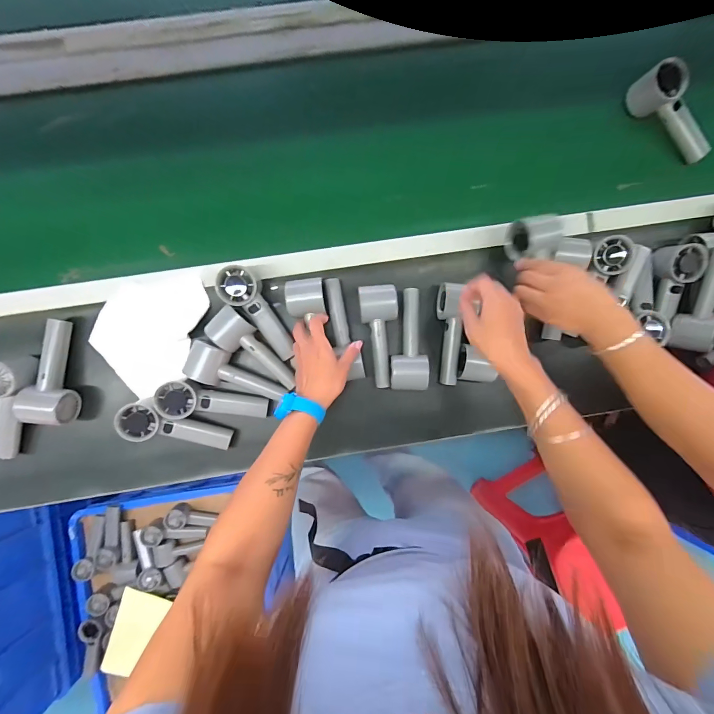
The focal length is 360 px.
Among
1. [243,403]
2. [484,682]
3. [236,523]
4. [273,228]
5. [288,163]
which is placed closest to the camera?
[484,682]

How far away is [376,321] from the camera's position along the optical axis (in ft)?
1.830

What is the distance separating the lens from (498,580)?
0.660 feet

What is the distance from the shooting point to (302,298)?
0.543 meters

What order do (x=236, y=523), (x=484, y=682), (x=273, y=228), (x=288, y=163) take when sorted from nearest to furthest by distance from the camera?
(x=484, y=682) < (x=236, y=523) < (x=288, y=163) < (x=273, y=228)

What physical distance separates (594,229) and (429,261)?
28.1 cm

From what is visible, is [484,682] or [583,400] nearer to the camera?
[484,682]

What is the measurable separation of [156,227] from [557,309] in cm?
94.8

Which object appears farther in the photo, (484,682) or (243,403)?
(243,403)

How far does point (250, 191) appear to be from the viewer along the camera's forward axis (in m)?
0.908

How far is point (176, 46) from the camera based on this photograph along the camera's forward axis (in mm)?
625

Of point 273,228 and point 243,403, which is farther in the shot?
point 273,228

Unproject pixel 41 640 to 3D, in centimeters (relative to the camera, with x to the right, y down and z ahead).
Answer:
(-79.4, 71.7, 91.6)

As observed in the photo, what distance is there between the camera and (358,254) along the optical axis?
0.604 m

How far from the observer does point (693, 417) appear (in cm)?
36.6

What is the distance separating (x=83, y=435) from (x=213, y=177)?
0.623m

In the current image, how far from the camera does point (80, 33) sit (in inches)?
23.67

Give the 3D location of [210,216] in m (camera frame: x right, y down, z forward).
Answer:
(-0.375, -0.360, 0.972)

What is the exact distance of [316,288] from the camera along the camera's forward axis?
1.783 ft

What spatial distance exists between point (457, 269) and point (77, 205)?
2.911 feet

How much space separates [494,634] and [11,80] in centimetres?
98.7

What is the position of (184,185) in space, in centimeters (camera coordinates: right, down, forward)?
(-40.3, -40.2, 89.5)

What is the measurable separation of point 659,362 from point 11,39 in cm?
101.9
